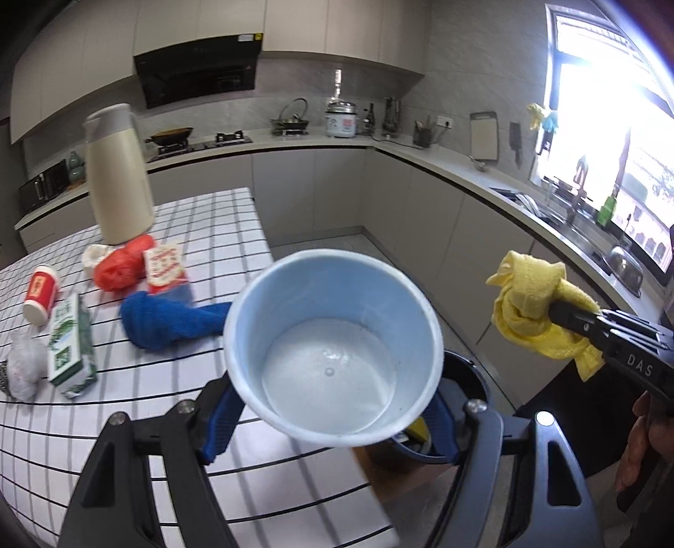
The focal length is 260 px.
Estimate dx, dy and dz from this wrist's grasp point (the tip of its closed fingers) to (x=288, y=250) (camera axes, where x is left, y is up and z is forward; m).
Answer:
(0.297, 0.306, 1.745)

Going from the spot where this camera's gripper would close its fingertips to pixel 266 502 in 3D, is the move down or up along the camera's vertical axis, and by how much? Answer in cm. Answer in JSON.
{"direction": "down", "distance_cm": 11.2}

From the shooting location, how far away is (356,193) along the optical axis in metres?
1.865

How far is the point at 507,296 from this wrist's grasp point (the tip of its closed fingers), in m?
0.129

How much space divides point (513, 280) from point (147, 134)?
2320mm

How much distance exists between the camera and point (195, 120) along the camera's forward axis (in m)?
1.497

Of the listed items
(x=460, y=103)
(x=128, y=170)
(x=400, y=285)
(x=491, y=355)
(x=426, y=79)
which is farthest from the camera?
(x=426, y=79)

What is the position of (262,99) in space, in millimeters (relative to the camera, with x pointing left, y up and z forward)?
(527, 1479, 1586)

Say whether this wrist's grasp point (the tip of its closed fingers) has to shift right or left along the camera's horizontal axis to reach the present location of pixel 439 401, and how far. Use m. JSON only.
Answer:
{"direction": "right", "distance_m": 0.040}

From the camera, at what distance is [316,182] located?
1.700 meters

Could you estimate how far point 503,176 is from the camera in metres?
1.244

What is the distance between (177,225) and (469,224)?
1.179m

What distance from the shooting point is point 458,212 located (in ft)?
3.681

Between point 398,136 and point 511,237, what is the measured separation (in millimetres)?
1650

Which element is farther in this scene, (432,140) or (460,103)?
(432,140)

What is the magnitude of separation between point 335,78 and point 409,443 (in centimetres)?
240.6

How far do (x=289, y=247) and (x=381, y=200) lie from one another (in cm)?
76.1

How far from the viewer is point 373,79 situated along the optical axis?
5.637 feet

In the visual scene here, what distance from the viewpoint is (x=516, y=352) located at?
934mm

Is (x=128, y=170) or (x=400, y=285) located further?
(x=128, y=170)

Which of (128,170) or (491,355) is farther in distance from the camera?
(491,355)

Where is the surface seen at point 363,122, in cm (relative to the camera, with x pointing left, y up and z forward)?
(-29.3, 138.7, 184.1)

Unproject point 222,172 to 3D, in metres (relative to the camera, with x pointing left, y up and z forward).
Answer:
(0.670, 0.725, 1.407)

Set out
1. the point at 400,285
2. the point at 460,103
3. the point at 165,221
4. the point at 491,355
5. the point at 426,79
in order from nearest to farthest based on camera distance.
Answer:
1. the point at 400,285
2. the point at 165,221
3. the point at 491,355
4. the point at 460,103
5. the point at 426,79

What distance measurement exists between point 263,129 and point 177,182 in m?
0.882

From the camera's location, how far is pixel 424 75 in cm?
149.8

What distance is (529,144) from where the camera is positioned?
0.998m
